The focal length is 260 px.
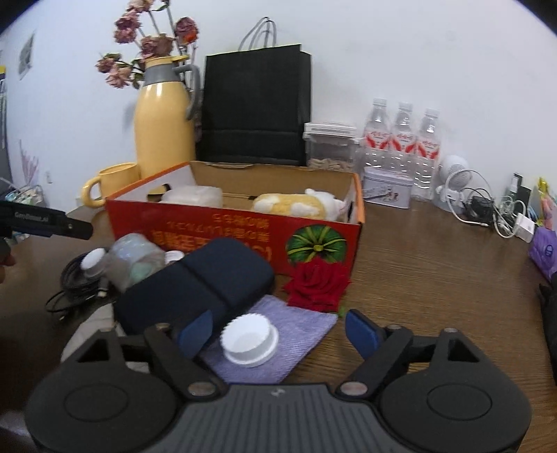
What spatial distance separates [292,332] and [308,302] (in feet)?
0.11

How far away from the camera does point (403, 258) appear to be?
316mm

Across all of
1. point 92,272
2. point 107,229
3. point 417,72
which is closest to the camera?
point 92,272

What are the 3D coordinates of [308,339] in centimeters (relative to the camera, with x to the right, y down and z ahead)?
(2.3, 6.6, 18.5)

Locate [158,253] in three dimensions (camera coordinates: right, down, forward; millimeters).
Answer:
(-110, 2, 220)

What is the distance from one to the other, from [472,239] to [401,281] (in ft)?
0.81

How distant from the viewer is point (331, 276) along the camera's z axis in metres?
0.22

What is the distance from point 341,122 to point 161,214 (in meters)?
0.49

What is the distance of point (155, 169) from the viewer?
1.586ft

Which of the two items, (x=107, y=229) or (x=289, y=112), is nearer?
(x=107, y=229)

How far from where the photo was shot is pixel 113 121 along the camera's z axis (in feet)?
2.51

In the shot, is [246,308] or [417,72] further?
[417,72]

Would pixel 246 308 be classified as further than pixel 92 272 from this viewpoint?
No

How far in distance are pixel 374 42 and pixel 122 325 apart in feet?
2.30

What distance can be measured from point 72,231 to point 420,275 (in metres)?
0.38

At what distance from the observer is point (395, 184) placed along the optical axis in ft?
1.53

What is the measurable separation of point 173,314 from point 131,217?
0.19m

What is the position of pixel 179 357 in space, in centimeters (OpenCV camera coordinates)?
(-2.9, 3.2, 6.9)

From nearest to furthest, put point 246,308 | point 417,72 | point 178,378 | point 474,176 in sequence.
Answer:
1. point 178,378
2. point 246,308
3. point 417,72
4. point 474,176

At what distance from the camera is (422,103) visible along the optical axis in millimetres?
470

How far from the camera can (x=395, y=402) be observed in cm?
4.8

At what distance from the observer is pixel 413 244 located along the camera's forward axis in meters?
0.35

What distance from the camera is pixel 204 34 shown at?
0.53 m
